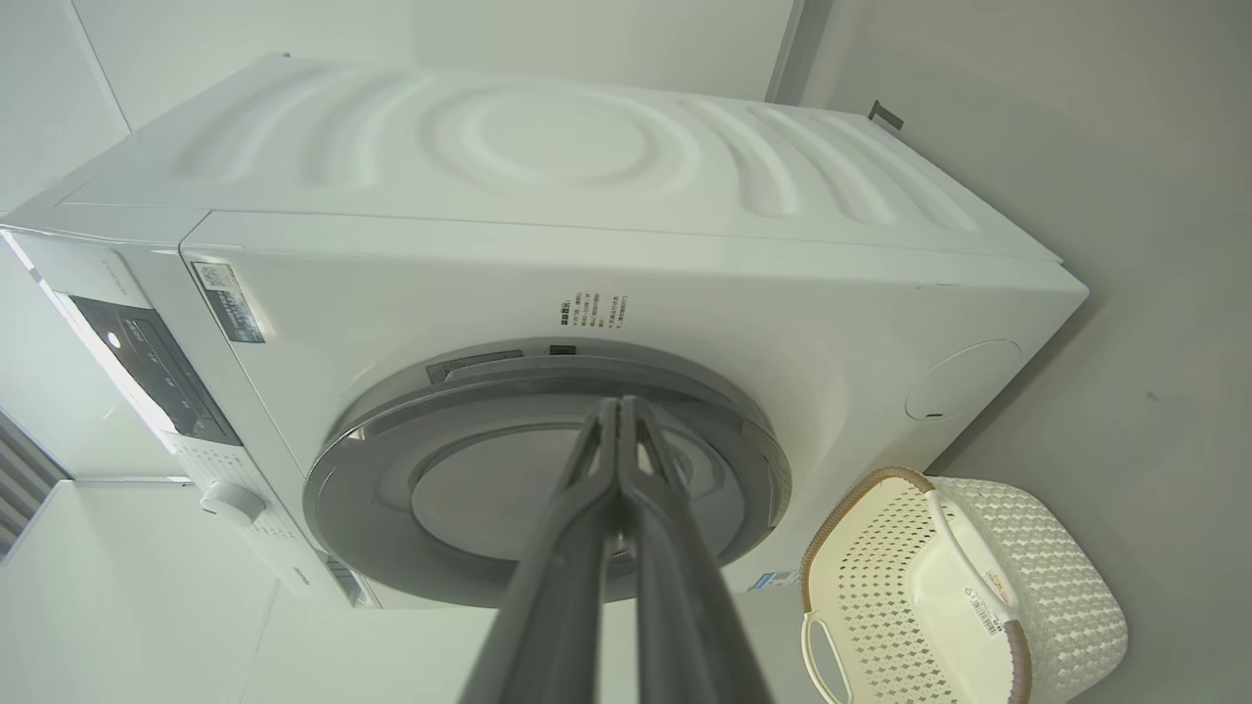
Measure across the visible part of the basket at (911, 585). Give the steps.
Actual size ~ 30.5 cm
Edge pixels: (801, 585), (1106, 585)
Size in pixels = 1106 - 801 = 305 px
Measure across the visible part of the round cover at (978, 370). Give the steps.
Actual size ~ 11.0 cm
Edge pixels: (921, 421), (1010, 342)
Size in pixels = sqrt((1010 - 921)**2 + (421 - 342)**2) = 119 px
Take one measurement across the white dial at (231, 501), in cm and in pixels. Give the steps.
Actual size ~ 5.2 cm
Edge pixels: (205, 489), (259, 515)
Size in pixels = sqrt((259 - 205)**2 + (515 - 489)**2) = 60 px
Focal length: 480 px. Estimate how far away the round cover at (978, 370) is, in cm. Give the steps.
Depth = focal length * actual size / size in pixels = 480 * 11.0 / 119 = 44.4 cm
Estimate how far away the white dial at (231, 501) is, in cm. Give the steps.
Depth = focal length * actual size / size in pixels = 480 * 5.2 / 60 = 41.6 cm
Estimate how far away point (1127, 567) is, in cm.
37.8
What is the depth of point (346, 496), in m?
0.42
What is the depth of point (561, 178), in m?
0.40
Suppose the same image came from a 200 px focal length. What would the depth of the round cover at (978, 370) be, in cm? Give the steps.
Depth = focal length * actual size / size in pixels = 200 * 11.0 / 119 = 18.5 cm
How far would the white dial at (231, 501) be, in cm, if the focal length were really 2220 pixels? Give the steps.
Depth = focal length * actual size / size in pixels = 2220 * 5.2 / 60 = 192.4 cm
